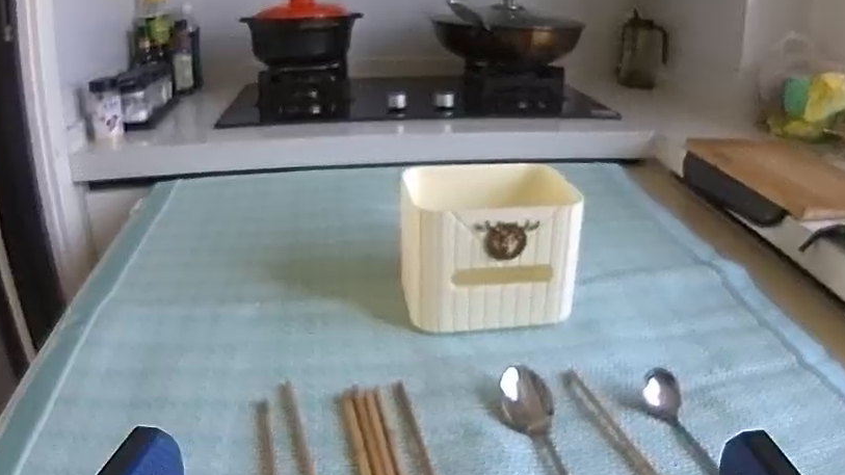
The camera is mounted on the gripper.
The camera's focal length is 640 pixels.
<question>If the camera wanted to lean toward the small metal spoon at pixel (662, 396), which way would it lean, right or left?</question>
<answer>Right.</answer>
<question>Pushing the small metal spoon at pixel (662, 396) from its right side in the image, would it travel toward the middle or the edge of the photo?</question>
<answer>The middle.</answer>
